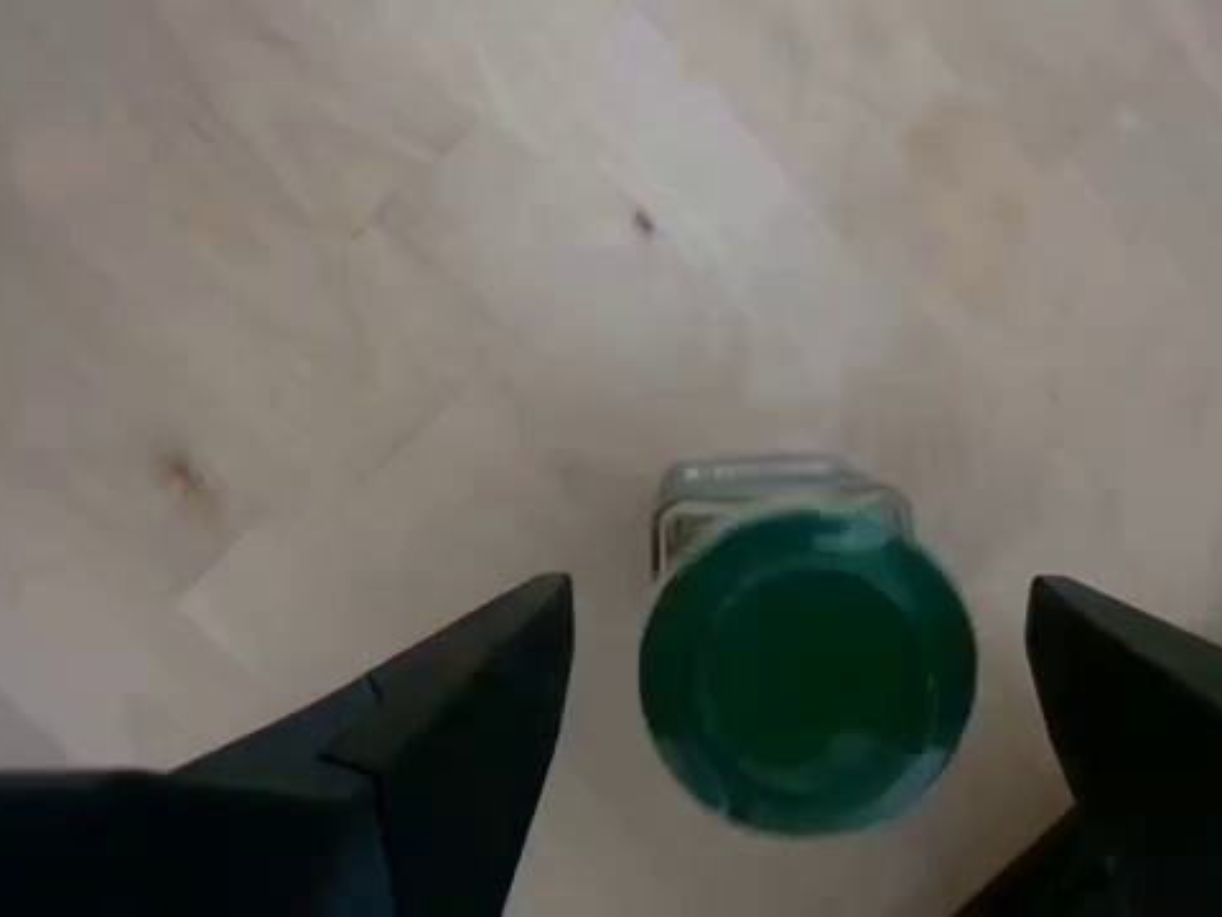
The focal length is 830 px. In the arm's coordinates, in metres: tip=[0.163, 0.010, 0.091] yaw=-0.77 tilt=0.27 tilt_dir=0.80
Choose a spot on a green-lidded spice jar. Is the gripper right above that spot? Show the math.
Green-lidded spice jar: at (810, 668)
Where the gripper would land: (802, 602)
Gap right in the picture ~ 0.001 m
Gap up in the picture ~ -0.005 m
Picture right, in the arm's axes = (cos(yaw), sin(yaw)) = (cos(-0.77), sin(-0.77)) = (0.718, -0.696)
Picture up, in the arm's axes = (-sin(yaw), cos(yaw)) = (0.696, 0.718)
Move = gap right * picture right + gap up * picture up = 0.001 * (0.718, -0.696) + (-0.005) * (0.696, 0.718) = (-0.003, -0.004) m
New position = tip + move = (0.163, 0.010) + (-0.003, -0.004) = (0.160, 0.006) m
Distance to move = sqrt((-0.003)**2 + (-0.004)**2) = 0.005 m
Lined up (within 0.02 m)? 0.005 < 0.02, so yes
